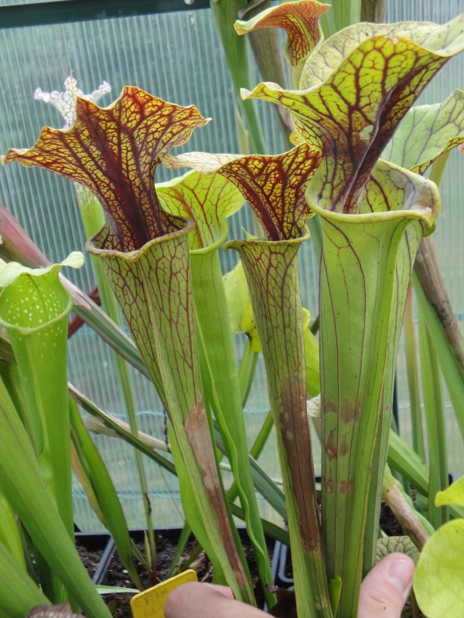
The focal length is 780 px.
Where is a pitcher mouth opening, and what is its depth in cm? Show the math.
Location: (136, 253)
Edge pixels: (86, 250), (194, 227)
Size in the image = √((194 − 86)² + (250 − 227)²) = 110 px
Real size ≈ 4.9 cm
Depth = focal length × real size ÷ size in the image = 780 × 4.9 ÷ 110 = 34.7 cm
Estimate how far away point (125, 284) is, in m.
0.36
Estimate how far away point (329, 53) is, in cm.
29.5
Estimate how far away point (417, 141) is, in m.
0.36
